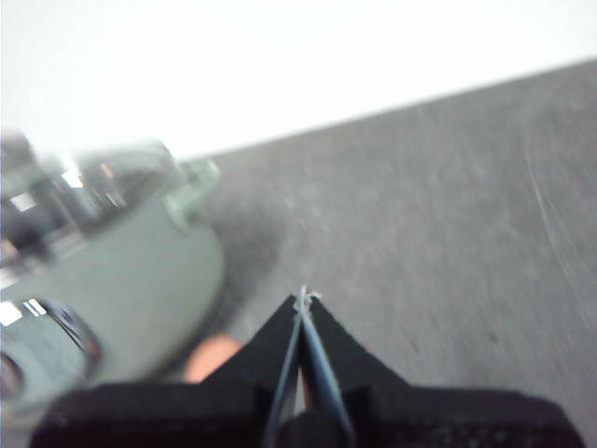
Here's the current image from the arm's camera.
The distance from the camera to the egg at pixel [213, 358] is 29 centimeters.
The distance from the camera to the spot at pixel [324, 195] is 53 centimeters.
The distance from the camera to the spot at pixel [107, 259] is 29 centimeters.
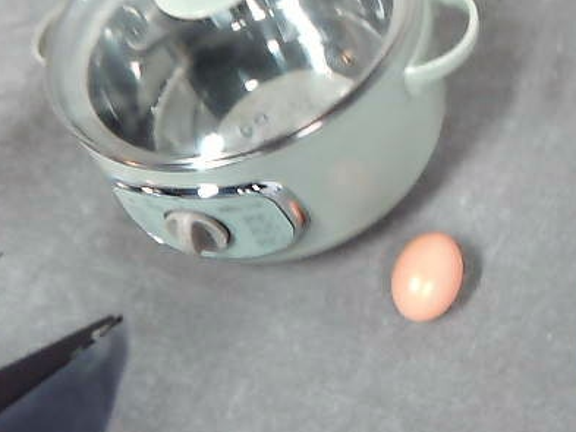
The distance from the camera to the egg at pixel [427, 278] is 39 centimeters.
The distance from the camera to the pot at pixel [273, 106] is 52 centimeters.
The distance from the camera to the spot at pixel [370, 368] is 42 centimeters.
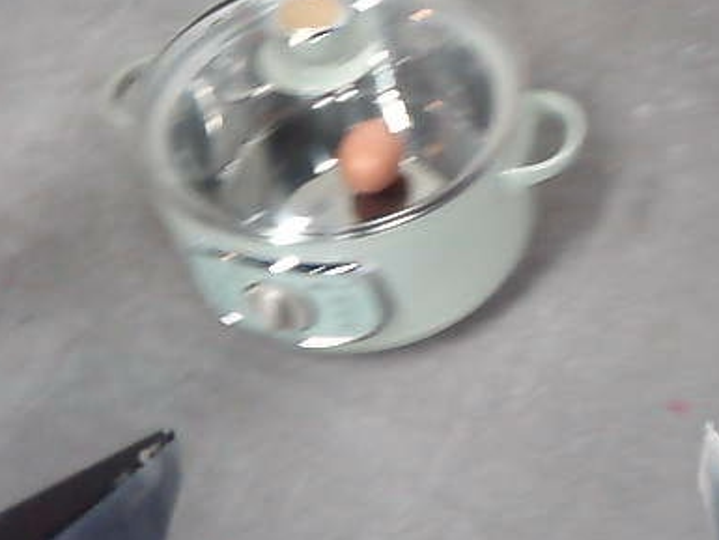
The distance from the camera to the egg at pixel [372, 157] is 56 centimeters.
The distance from the camera to the spot at pixel [107, 475] is 11 centimeters.
The distance from the camera to the spot at pixel [32, 469] is 56 centimeters.
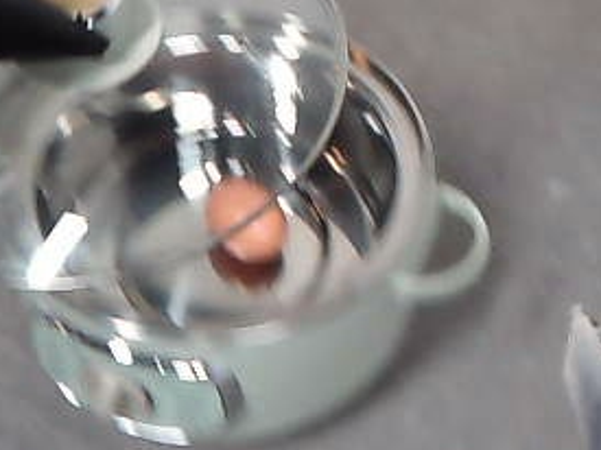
The distance from the camera to the spot at pixel [51, 75] is 45 centimeters.
The distance from the camera to the spot at pixel [265, 110] is 60 centimeters.
The distance from the camera to the spot at pixel [597, 285] is 65 centimeters.
